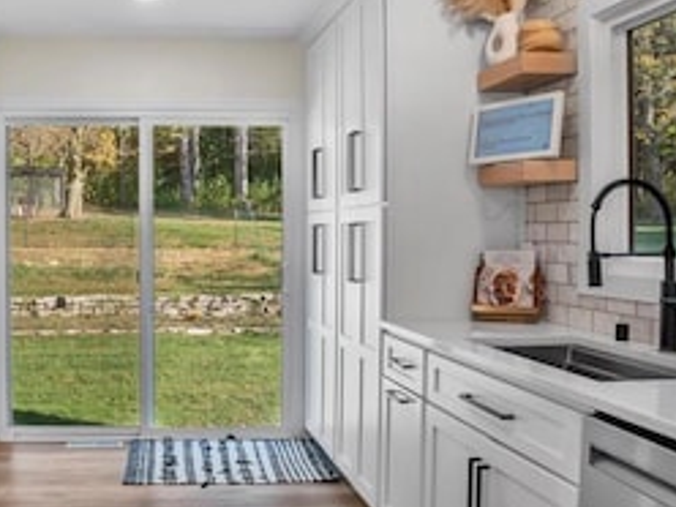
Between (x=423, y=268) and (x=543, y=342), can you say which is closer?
(x=543, y=342)

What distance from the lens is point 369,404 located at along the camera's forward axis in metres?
3.60

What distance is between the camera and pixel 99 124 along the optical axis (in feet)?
15.1

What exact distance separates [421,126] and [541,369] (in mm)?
1412

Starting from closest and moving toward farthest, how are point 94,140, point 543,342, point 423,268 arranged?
point 543,342 < point 423,268 < point 94,140

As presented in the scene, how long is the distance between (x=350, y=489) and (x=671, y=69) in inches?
91.4

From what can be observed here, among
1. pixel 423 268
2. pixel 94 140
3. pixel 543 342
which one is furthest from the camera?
pixel 94 140

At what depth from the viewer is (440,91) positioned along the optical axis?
11.2ft

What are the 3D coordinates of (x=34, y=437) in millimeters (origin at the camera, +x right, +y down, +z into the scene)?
(-1833, 1116, 4567)

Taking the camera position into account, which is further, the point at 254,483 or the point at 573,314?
the point at 254,483

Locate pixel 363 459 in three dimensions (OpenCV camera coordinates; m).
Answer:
(0.08, 0.91, 3.69)

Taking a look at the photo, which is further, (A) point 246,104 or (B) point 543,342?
(A) point 246,104

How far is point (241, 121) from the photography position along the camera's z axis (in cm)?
483

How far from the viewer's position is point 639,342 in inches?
113

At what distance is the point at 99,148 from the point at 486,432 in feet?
10.0

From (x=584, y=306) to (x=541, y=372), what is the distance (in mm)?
994

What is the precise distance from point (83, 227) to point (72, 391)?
100 centimetres

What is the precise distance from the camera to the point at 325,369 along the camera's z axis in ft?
14.5

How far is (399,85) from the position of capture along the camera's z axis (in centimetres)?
338

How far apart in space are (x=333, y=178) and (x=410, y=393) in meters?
1.46

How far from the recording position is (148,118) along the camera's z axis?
15.3 ft

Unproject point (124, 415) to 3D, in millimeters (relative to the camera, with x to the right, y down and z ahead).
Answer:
(-1317, 992, 4734)

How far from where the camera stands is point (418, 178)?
135 inches
